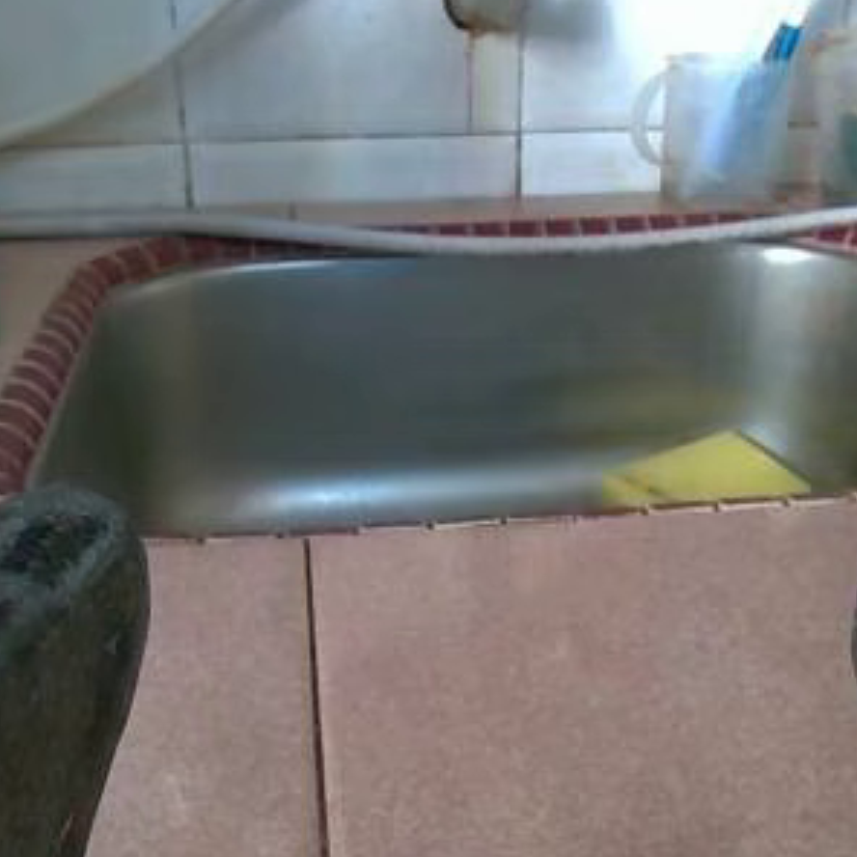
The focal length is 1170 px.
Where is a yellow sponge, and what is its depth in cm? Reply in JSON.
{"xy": [722, 467], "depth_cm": 63.9}
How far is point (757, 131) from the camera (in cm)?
63.2
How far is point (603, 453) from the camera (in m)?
0.662
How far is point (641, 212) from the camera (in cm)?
64.9
